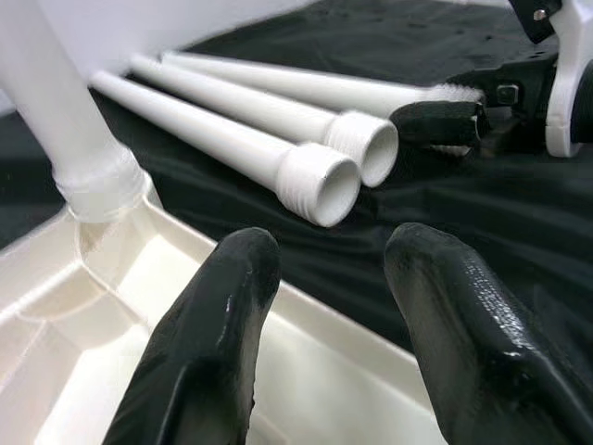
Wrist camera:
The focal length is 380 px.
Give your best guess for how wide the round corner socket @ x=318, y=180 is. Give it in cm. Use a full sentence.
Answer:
The round corner socket @ x=318, y=180 has a width of 5.1 cm.
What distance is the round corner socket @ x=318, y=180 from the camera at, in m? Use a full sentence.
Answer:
The round corner socket @ x=318, y=180 sits 0.212 m from the camera.
